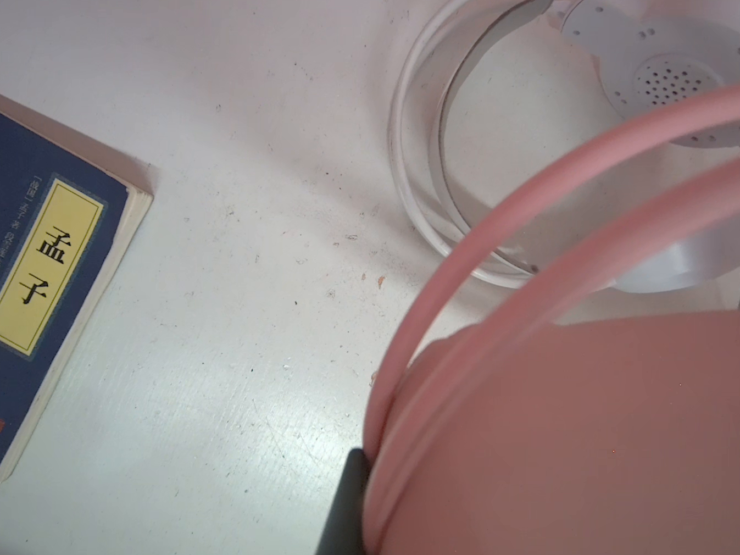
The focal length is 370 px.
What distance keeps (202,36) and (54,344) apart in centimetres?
19.3

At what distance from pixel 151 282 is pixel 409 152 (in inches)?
7.34

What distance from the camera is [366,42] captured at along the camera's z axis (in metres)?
0.24

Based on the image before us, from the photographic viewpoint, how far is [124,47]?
0.722 ft

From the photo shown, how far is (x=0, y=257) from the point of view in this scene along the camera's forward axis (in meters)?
0.21

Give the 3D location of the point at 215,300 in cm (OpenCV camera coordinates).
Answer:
(-10.1, 1.3, 24.2)

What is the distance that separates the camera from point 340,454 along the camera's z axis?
265mm

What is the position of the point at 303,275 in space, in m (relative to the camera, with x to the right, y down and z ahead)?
(-0.045, -0.002, 0.249)

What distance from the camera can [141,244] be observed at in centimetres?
23.2

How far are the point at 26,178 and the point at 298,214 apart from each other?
151mm

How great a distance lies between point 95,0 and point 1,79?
0.228 ft

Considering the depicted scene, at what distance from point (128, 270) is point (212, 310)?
2.20 inches

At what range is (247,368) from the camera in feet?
0.82

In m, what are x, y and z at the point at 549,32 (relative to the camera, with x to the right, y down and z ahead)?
(0.130, -0.166, 0.259)

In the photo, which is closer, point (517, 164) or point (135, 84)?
point (135, 84)

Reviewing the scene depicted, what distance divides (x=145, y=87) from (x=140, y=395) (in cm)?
18.1

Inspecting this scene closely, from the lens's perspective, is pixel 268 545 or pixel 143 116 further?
pixel 268 545

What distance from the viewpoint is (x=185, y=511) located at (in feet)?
0.83

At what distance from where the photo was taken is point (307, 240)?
24.8 cm

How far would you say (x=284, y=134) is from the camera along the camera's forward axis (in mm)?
239

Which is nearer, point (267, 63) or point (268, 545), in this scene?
point (267, 63)
